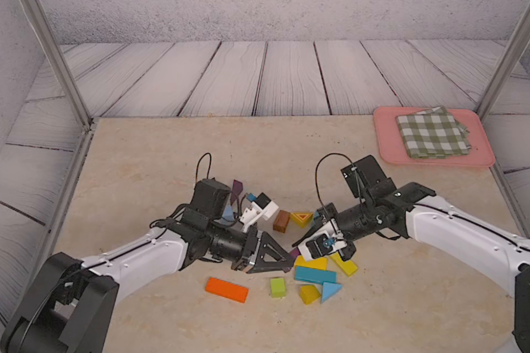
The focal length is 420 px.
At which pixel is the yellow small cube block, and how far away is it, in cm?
(309, 294), 87.4 cm
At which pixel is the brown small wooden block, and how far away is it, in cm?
(281, 222), 99.5 cm
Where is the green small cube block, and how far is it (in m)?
(278, 286), 0.880 m
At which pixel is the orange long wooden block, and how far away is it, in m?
(214, 286), 0.915 m
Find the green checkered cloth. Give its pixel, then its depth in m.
(431, 132), 1.180 m
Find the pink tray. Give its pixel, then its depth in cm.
(388, 133), 119.9 cm
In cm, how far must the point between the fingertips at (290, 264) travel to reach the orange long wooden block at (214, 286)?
23.0
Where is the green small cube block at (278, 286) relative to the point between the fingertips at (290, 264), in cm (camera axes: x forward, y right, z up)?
10.8, -1.9, -7.7
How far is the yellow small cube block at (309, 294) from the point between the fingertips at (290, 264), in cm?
14.4
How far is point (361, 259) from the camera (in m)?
0.947
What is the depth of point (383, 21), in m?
1.041
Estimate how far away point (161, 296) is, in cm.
89.1
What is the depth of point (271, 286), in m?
0.877
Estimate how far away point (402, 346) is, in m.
0.827
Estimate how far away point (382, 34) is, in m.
1.071
